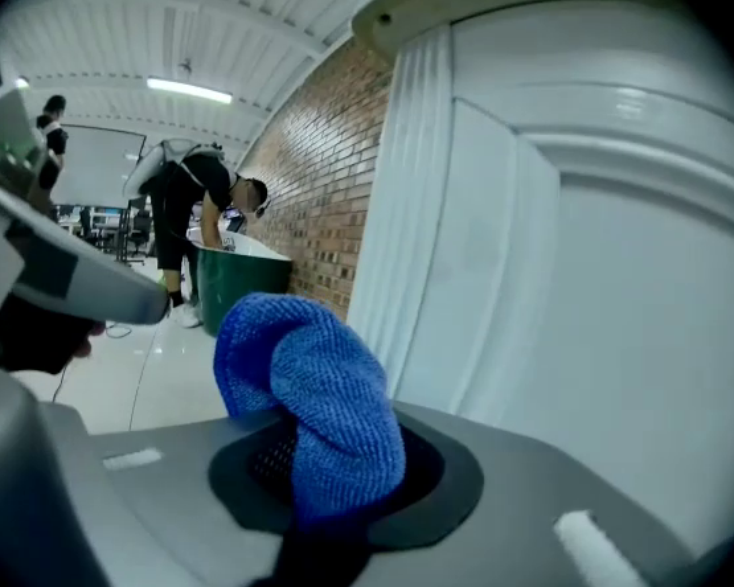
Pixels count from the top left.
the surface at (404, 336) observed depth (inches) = 3.9
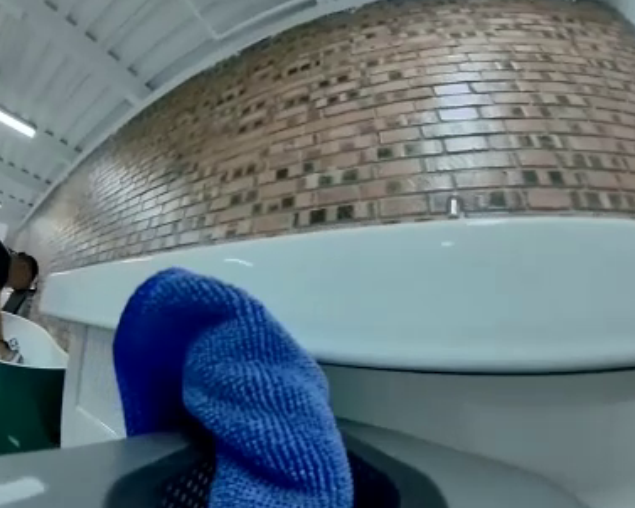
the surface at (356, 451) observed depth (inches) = 2.4
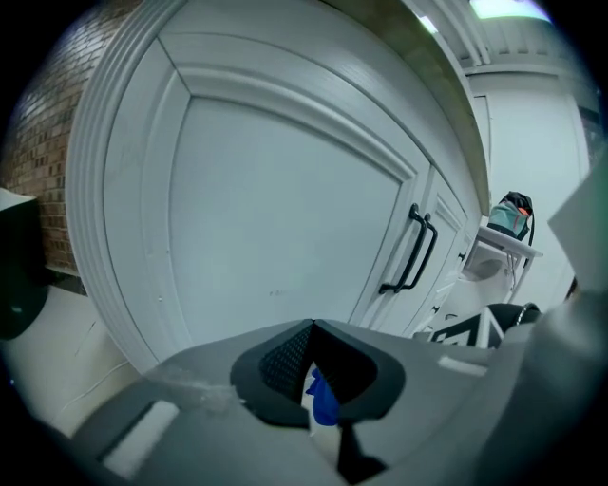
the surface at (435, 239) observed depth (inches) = 5.9
